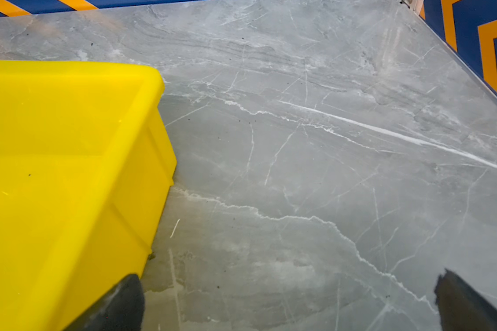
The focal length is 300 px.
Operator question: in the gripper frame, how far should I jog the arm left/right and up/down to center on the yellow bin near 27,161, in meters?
Left: 0.187 meters; down: 0.027 meters.
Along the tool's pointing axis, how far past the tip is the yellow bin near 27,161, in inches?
4.3 inches.
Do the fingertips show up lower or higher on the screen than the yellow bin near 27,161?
Lower.
